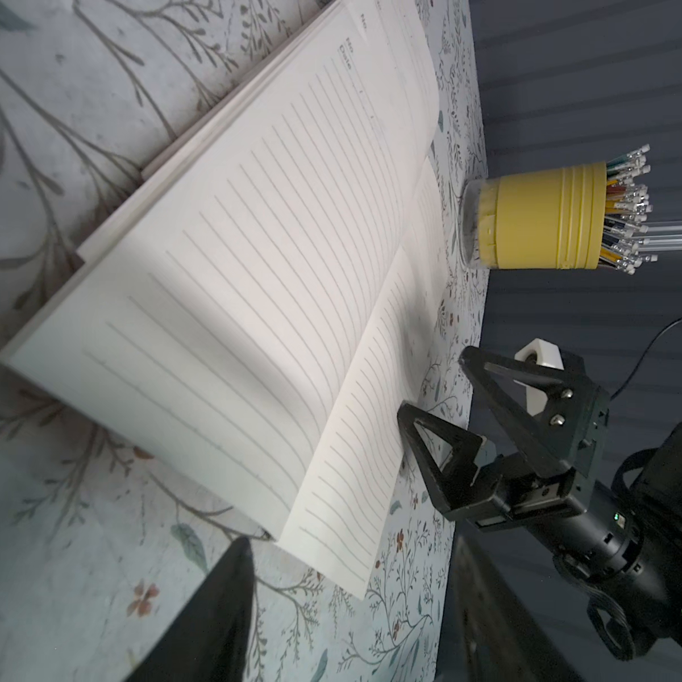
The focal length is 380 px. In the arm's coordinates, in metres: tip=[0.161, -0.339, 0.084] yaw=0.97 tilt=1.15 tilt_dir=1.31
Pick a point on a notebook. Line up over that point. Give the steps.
Notebook: at (234, 335)
Where the gripper would land: (159, 491)
Offset right in the picture ≈ 0.020 m
Offset up in the picture ≈ 0.047 m
Picture right, in the arm's axes = (cos(yaw), sin(yaw)) = (cos(0.97), sin(0.97)) = (0.565, 0.825)
Picture up, in the arm's axes = (-sin(yaw), cos(yaw)) = (-0.825, 0.565)
Move = offset right × picture right + offset up × picture up = 0.020 × (0.565, 0.825) + 0.047 × (-0.825, 0.565) = (-0.027, 0.043) m
Goal = tip + move = (0.161, -0.339) + (-0.027, 0.043) = (0.134, -0.296) m
Length of the move = √((-0.027)² + 0.043²) = 0.051 m
Lined up before the move (within 0.02 m)? 0.051 ≥ 0.02, so no
